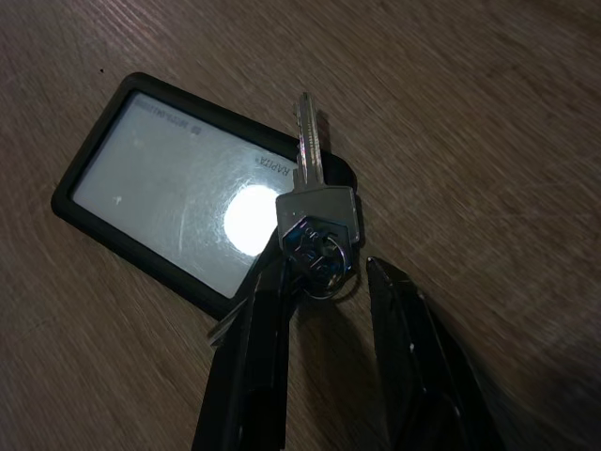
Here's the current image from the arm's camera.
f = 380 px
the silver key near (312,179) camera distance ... 12.5 cm
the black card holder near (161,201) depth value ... 14.1 cm
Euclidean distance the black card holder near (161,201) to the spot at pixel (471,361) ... 11.7 cm
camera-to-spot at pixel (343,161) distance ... 12.8 cm
